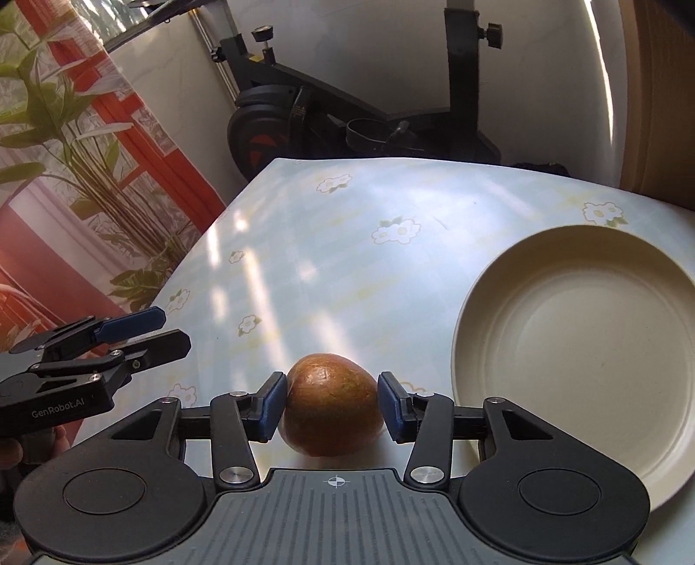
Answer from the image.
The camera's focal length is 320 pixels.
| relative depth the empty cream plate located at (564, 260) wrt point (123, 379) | 1.6 in |
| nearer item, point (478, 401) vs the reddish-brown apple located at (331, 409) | the reddish-brown apple located at (331, 409) |
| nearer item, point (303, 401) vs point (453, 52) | point (303, 401) |
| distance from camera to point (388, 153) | 20.1 in |
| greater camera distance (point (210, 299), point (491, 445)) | point (210, 299) |
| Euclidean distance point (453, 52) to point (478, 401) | 23.8 in |
